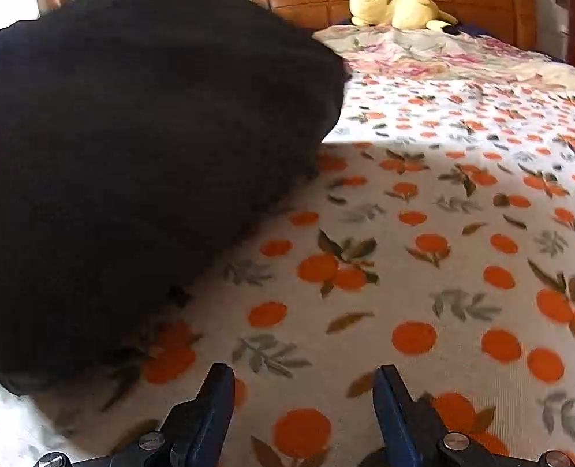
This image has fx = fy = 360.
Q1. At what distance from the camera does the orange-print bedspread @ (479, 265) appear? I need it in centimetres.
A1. 18.3 cm

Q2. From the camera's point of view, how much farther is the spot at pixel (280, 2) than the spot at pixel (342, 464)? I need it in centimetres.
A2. 150.4 cm

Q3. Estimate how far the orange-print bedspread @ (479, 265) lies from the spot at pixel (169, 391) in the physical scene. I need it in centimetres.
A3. 17.6 cm

